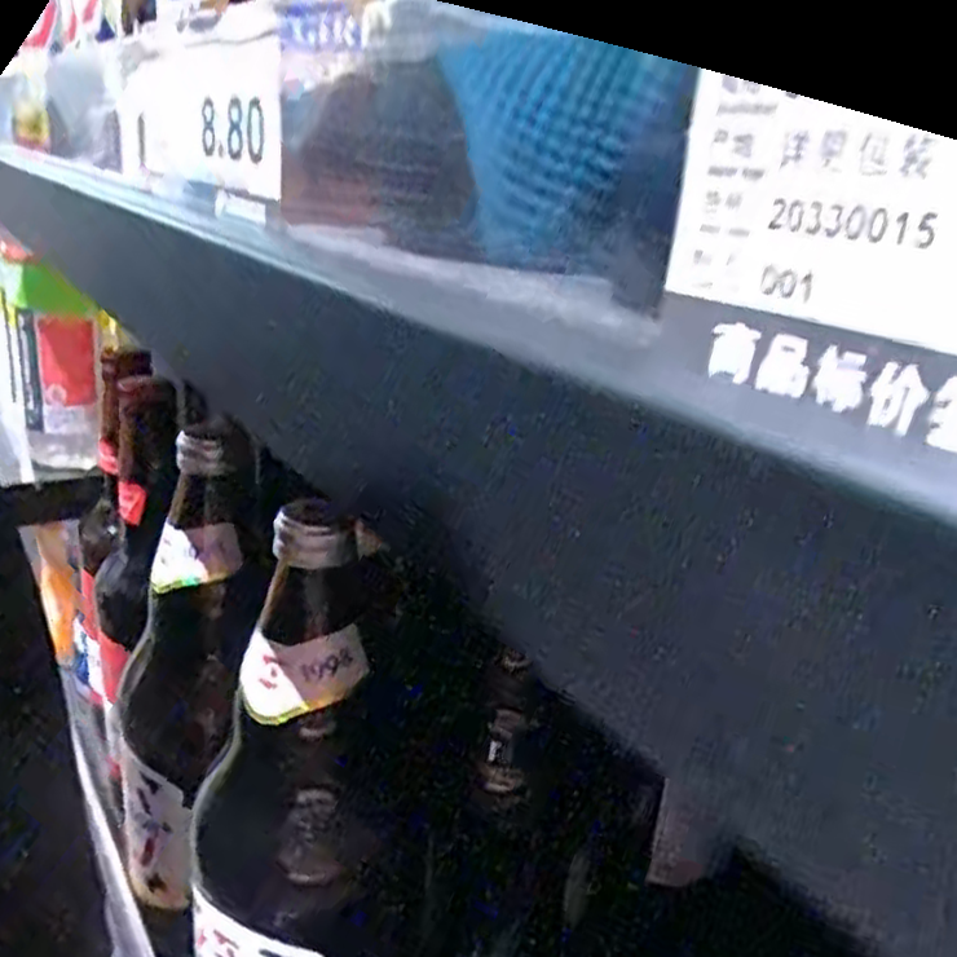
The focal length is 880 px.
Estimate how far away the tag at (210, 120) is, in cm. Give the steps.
Opposite edges: (268, 38), (268, 201)
Real size ~ 3.4 cm
Apparent size = 201 - 38 = 163 px
Distance = focal length * real size / apparent size = 880 * 3.4 / 163 = 18.4 cm
